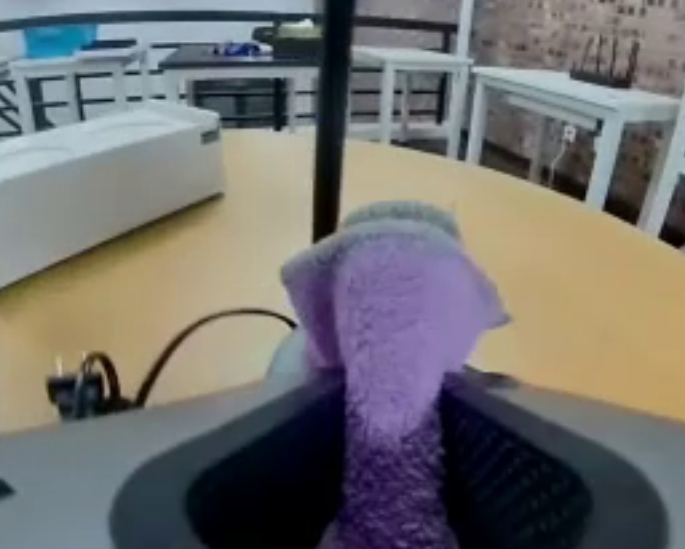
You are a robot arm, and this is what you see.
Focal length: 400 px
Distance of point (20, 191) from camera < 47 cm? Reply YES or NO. YES
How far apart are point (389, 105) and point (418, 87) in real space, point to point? 131.1 cm
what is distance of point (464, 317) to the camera 9.8 cm
